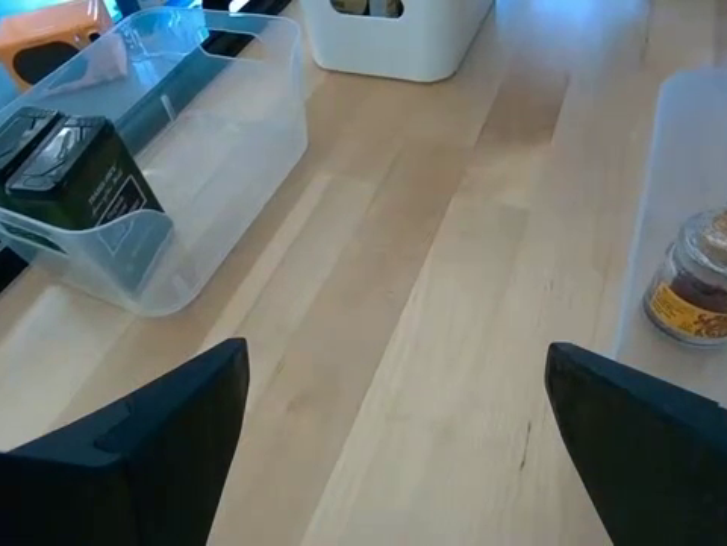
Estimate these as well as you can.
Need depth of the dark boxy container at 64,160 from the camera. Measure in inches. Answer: The dark boxy container at 64,160 sits about 9.1 inches away.
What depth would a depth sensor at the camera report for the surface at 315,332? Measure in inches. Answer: 10.2 inches or so.
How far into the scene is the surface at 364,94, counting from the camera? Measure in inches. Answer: Around 15.4 inches.
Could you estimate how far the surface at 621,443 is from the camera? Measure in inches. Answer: Close to 3.2 inches.
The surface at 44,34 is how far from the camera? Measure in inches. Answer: Maybe 75.3 inches.
